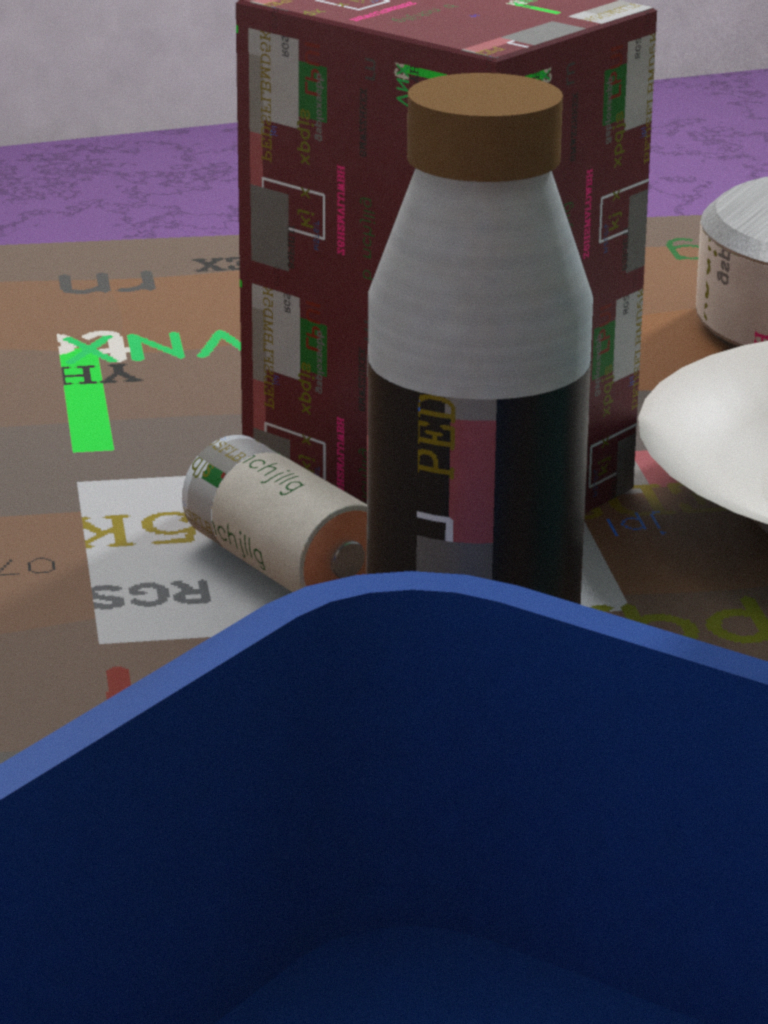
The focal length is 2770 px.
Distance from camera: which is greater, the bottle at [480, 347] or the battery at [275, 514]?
battery
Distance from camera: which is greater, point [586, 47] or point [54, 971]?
point [586, 47]
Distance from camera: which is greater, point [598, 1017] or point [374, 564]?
point [374, 564]
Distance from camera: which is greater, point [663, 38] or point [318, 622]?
point [663, 38]
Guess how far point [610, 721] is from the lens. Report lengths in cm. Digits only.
47.2
